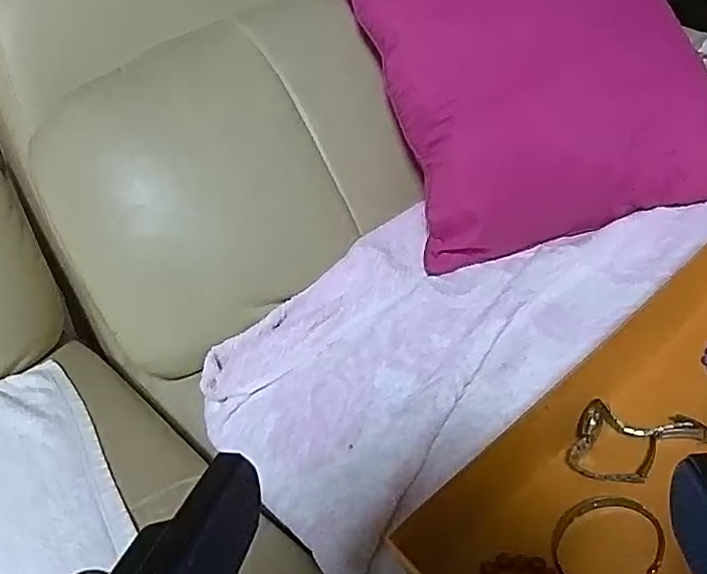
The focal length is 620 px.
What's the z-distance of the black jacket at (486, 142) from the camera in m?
Not visible
